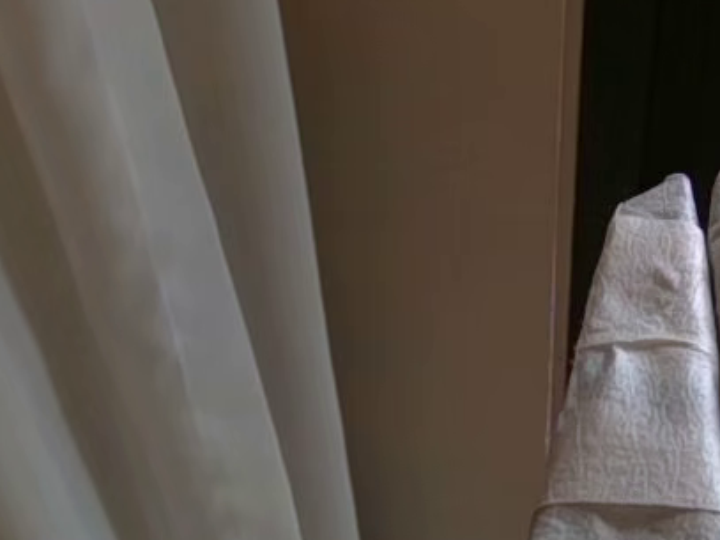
how far the point at (262, 285) from the point at (239, 231)
Give it in millimetres.
=> 33
What's the additional depth of the point at (510, 505) compared with the point at (225, 6)? Give it in millimetres.
=> 281
i need the depth for the point at (89, 218)
Give it in millimetres.
=> 403
So is the point at (142, 443) further from the camera than 300 millimeters, would you say? Return a boolean.
=> True
What depth does the camera see the point at (262, 285) at? Give it in millimetres.
=> 496
How far away from the viewer does the point at (436, 185) sit? Give it in millimetres.
=> 536
Looking at this photo, what's the depth of the point at (239, 231)? Give it in millimetres.
=> 473
